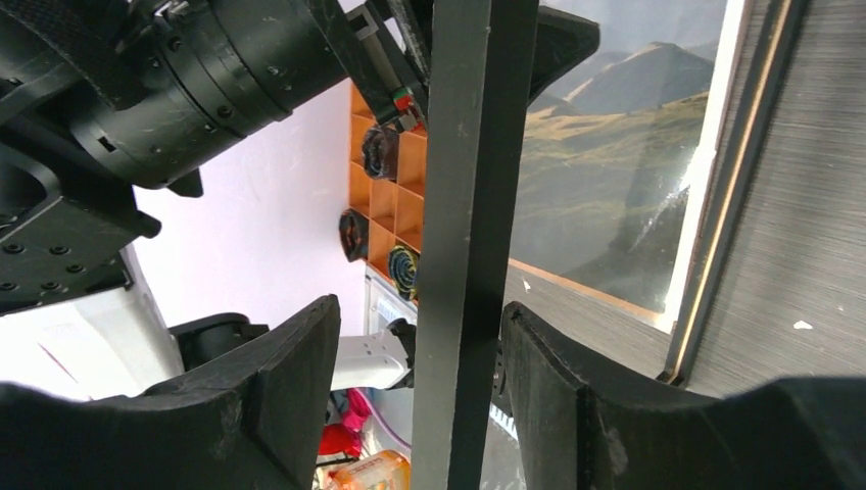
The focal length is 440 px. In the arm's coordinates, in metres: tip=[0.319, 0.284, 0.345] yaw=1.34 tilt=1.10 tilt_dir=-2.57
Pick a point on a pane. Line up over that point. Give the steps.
Pane: pixel (615, 119)
Going straight down, the gripper lands at: (769, 224)
Error right in the image: about -0.135 m
Error up in the image: about 0.086 m
Image right, in the arm's axes = (cos(yaw), sin(yaw)) = (cos(1.34), sin(1.34)) = (0.229, 0.973)
Image up, in the arm's axes = (-sin(yaw), cos(yaw)) = (-0.973, 0.229)
Move = error right * image right + error up * image up = -0.135 * (0.229, 0.973) + 0.086 * (-0.973, 0.229) = (-0.115, -0.112) m
Goal = tip + move = (0.319, 0.284) + (-0.115, -0.112) = (0.204, 0.172) m
Length of the move = sqrt((-0.115)^2 + (-0.112)^2) = 0.161 m
Lined up already (within 0.02 m)? 0.161 >= 0.02, so no
